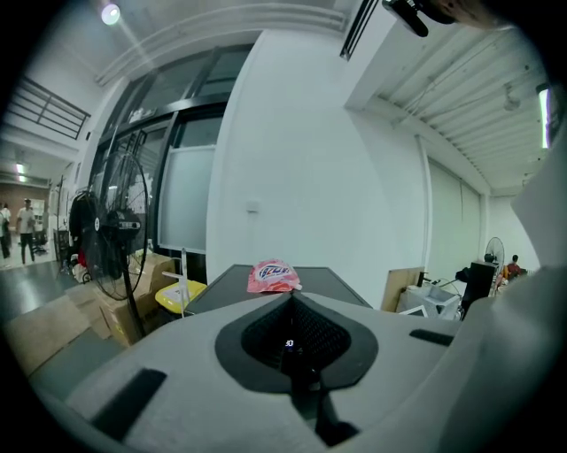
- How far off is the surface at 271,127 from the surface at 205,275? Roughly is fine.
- About 1712 millimeters, straight-line.
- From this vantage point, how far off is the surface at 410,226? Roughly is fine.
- It's roughly 1145 millimeters from the lens.
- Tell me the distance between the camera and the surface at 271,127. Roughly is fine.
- The depth is 1025 millimeters.
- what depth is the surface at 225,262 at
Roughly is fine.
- Around 1034 millimeters.
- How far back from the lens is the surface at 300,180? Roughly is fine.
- The camera is 1054 millimeters from the surface at 300,180.
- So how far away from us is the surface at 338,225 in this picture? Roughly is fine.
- It's about 1085 millimeters away.
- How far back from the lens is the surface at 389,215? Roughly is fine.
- Approximately 1119 millimeters.
